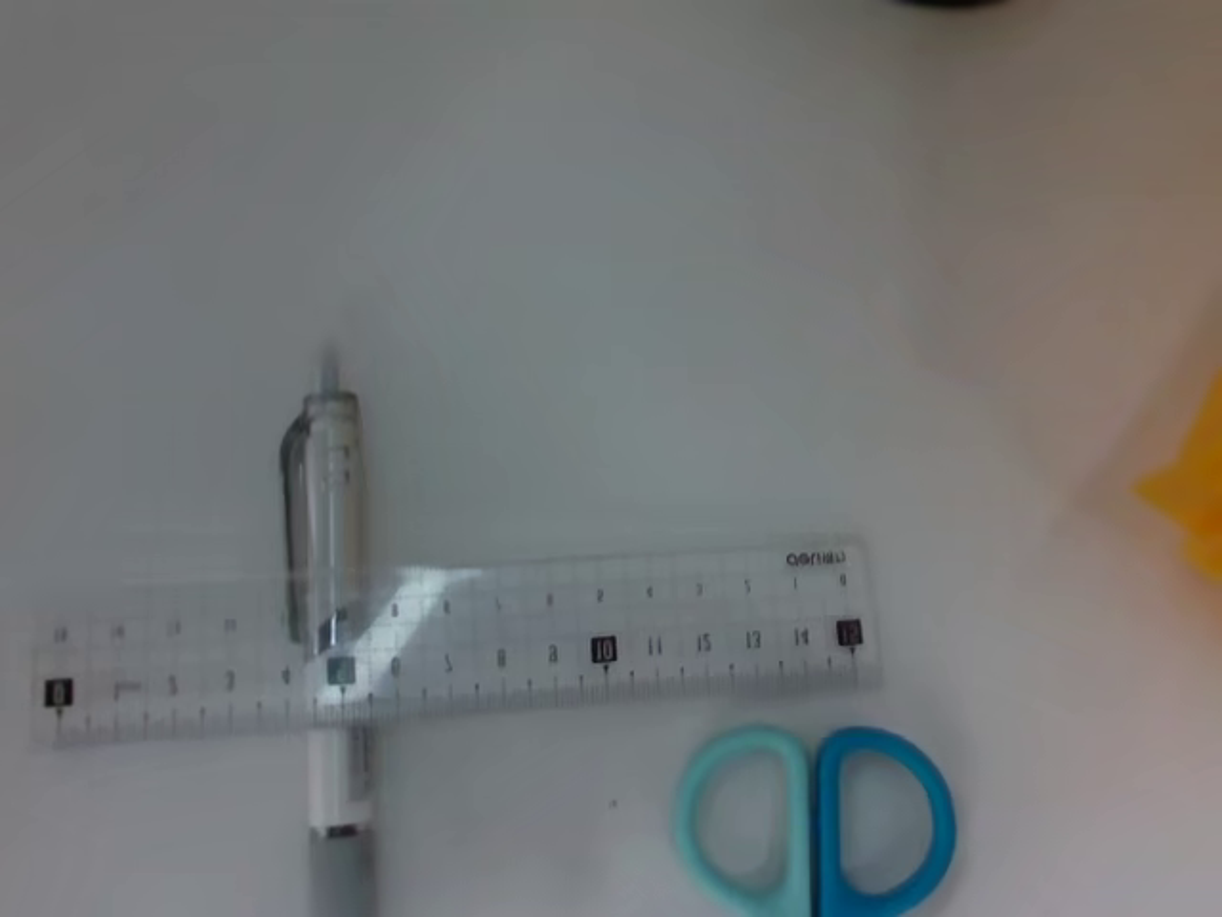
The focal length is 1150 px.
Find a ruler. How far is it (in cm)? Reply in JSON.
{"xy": [138, 660], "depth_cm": 22.5}
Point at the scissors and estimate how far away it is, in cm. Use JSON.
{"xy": [812, 887], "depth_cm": 22.1}
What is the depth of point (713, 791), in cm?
22.7
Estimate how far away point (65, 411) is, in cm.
23.8
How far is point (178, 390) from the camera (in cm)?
23.9
